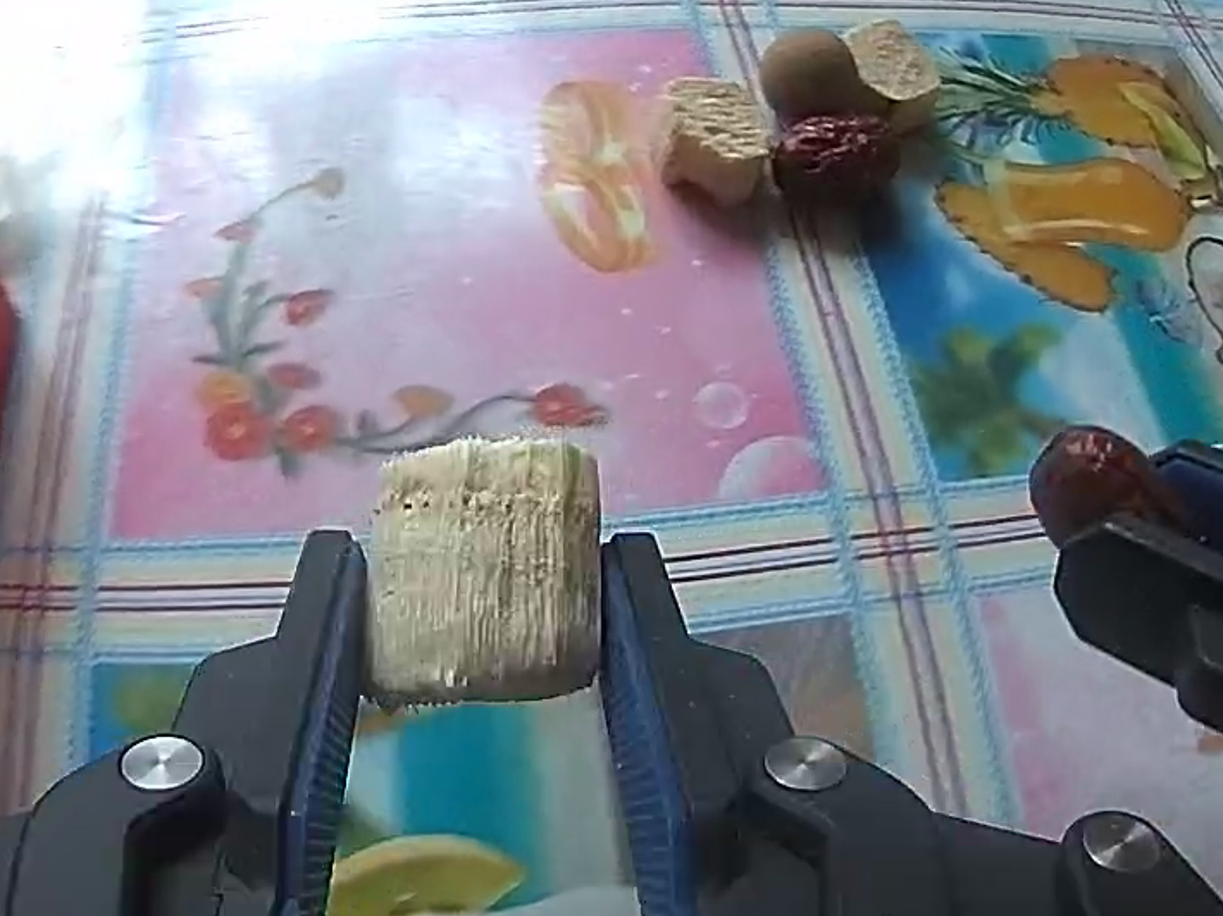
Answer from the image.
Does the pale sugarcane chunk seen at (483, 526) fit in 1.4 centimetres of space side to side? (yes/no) no
